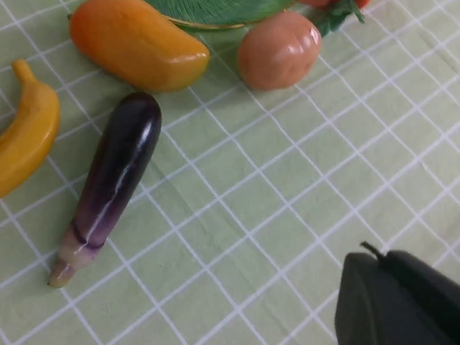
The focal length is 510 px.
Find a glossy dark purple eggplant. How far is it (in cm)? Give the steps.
Pixel: (129, 140)
Opposite edges: (78, 268), (146, 93)
Span in pixels = √((146 - 78)² + (268 - 93)²) = 188 px
True span ≈ 14.6 cm
Depth = focal length · true span / span in pixels = 510 · 14.6 / 188 = 39.6 cm
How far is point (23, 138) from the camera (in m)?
0.38
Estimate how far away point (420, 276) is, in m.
0.10
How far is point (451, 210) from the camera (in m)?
0.50
